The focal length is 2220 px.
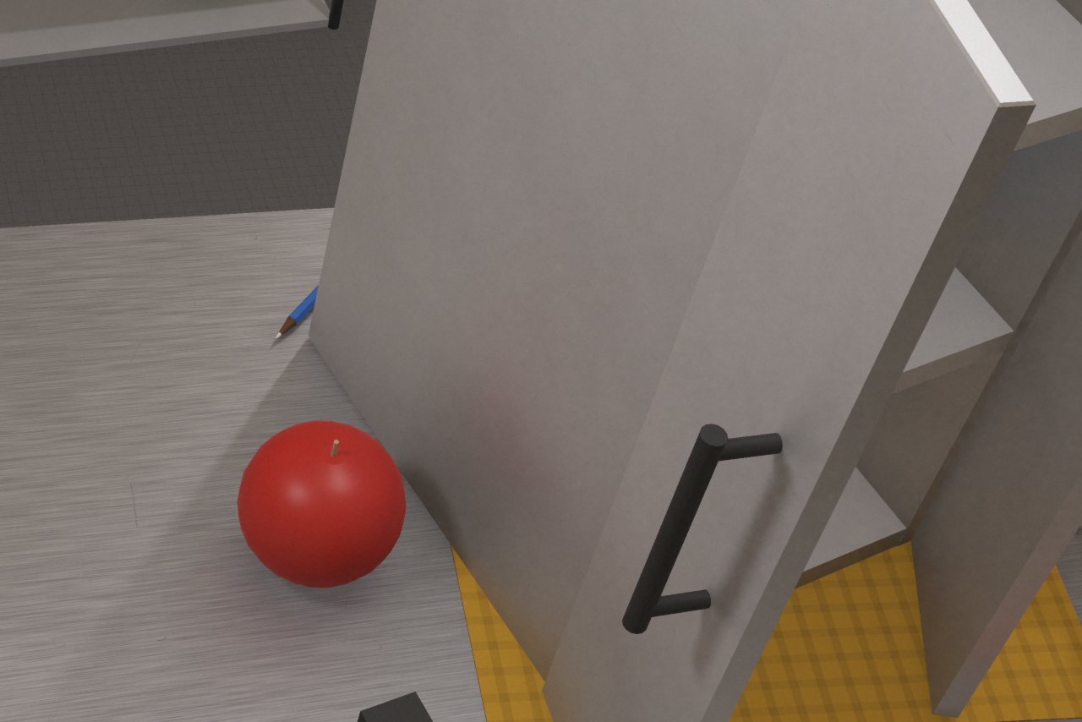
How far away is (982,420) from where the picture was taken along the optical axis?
1.146 metres

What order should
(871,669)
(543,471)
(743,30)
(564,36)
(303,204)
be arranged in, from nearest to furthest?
(743,30)
(564,36)
(543,471)
(871,669)
(303,204)

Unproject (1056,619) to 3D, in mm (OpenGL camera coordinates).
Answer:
(283, -142, -1217)

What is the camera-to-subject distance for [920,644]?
1.184 m

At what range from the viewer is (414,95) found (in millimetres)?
1060

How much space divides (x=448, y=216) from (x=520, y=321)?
2.71 inches

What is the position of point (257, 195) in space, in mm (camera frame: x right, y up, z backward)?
(-317, 185, -2475)

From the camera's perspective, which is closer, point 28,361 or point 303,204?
point 28,361

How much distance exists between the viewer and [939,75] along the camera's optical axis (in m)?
0.714

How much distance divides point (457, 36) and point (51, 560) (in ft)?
1.096

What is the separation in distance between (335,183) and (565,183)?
5.152 ft

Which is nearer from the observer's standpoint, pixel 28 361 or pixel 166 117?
pixel 28 361

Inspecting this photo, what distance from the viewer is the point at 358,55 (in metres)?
2.674

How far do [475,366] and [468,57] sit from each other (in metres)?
0.160

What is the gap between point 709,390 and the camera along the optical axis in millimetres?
895

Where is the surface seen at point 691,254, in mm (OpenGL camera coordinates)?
(61, 43, -904)

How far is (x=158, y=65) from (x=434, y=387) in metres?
1.552

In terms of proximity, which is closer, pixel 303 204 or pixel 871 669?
pixel 871 669

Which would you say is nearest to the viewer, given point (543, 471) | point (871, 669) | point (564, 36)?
point (564, 36)

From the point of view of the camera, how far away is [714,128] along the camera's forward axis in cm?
86.7

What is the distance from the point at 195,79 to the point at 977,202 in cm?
196.1

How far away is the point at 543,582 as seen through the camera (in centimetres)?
108.7

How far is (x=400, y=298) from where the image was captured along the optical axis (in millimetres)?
1132
